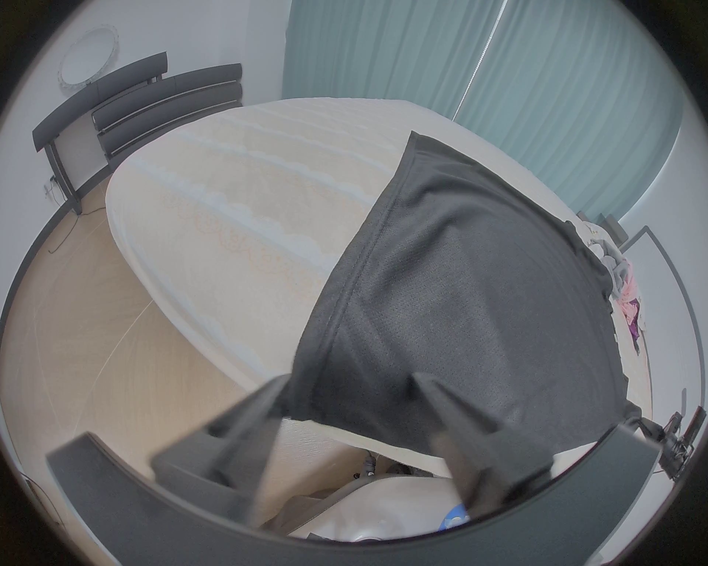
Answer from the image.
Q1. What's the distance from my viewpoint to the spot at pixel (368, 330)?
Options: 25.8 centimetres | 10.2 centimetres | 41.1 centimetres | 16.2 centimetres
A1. 10.2 centimetres

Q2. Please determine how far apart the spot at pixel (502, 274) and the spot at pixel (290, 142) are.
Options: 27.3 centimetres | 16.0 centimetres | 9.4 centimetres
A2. 27.3 centimetres

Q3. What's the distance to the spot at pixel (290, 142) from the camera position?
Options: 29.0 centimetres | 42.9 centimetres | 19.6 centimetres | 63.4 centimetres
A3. 19.6 centimetres

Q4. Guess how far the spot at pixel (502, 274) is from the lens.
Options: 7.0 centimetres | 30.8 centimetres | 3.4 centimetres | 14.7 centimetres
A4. 14.7 centimetres

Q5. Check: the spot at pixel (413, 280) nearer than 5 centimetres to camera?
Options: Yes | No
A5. No

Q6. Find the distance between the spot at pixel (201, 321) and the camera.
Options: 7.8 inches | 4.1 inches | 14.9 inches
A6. 4.1 inches

